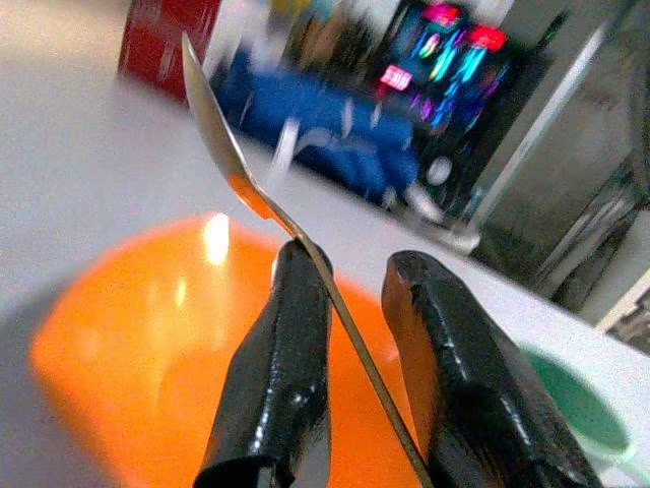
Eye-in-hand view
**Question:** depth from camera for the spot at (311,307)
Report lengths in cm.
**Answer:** 7.0 cm

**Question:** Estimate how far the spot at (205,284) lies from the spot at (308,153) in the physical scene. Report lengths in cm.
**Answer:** 44.1 cm

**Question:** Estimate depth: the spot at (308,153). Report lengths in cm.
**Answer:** 67.0 cm

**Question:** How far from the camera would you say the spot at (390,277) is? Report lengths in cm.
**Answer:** 9.5 cm

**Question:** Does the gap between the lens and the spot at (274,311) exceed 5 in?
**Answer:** no

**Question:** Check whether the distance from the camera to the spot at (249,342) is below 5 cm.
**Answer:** no

